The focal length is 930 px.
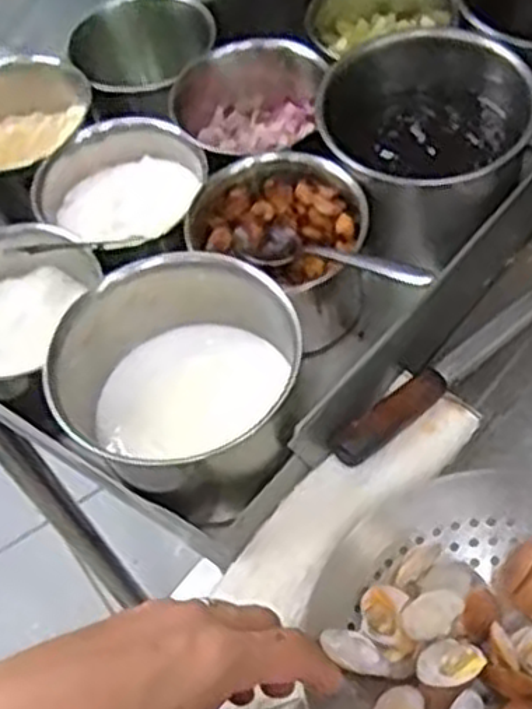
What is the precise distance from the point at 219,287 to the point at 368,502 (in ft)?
0.580

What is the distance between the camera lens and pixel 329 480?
0.629 m

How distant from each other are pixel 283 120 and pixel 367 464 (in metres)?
0.316

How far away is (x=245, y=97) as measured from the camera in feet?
2.655

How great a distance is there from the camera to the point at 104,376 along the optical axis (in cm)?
66.0

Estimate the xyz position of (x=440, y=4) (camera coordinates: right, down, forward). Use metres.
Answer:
(0.151, -0.288, 0.846)

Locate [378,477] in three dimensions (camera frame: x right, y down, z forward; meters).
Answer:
(0.075, 0.083, 0.621)

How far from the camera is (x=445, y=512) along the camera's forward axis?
60.6 centimetres

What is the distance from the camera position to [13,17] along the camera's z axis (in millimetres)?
1556

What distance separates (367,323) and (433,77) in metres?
0.188

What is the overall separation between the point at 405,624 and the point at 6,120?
53.5 cm

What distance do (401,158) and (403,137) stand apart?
0.050 ft

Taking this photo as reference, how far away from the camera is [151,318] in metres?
0.663

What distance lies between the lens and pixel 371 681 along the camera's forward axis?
1.829 feet

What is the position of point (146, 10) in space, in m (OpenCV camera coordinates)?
(-0.090, -0.269, 0.845)

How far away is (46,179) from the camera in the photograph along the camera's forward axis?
0.747 m

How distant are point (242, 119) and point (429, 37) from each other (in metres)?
0.172

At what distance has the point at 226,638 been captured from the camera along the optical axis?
386mm
